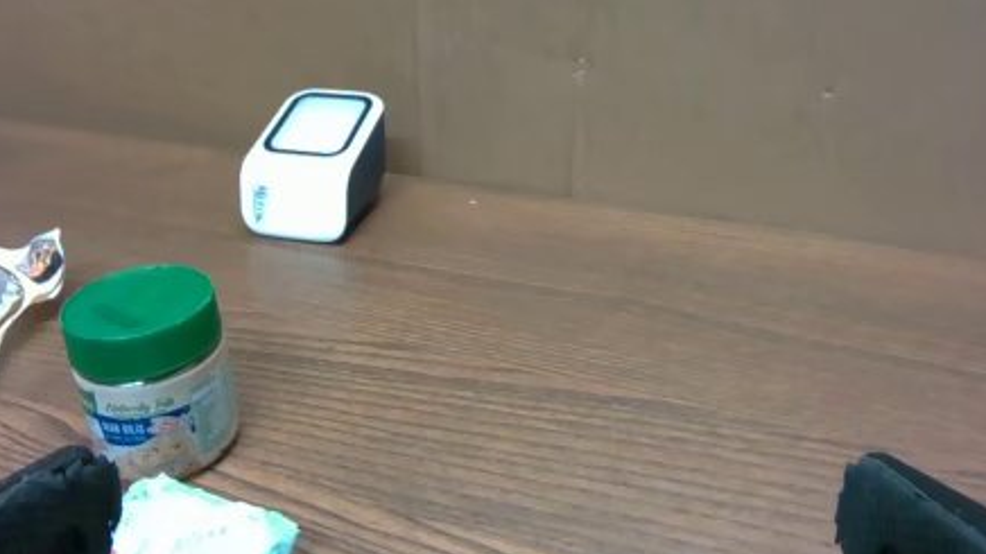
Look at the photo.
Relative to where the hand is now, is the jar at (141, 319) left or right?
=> left
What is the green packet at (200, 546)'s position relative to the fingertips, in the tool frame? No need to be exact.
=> 110mm left, 153mm down, 125mm forward
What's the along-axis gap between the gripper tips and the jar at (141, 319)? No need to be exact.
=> 199mm
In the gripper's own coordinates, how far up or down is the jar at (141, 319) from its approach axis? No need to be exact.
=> 102mm down
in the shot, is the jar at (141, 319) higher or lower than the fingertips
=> higher
